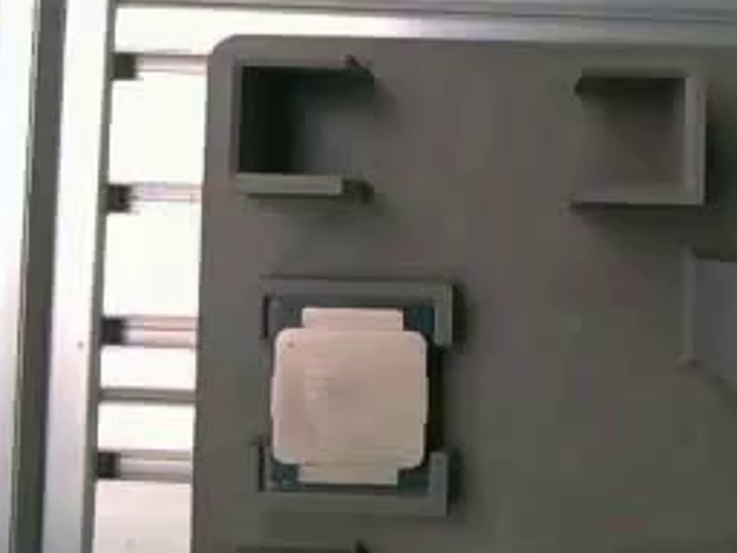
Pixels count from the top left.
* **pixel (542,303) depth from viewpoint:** 333 mm
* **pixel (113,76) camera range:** 355 mm
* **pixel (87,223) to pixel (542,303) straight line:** 139 mm
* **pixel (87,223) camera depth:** 356 mm
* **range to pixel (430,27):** 341 mm
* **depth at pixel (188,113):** 351 mm
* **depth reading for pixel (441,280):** 336 mm
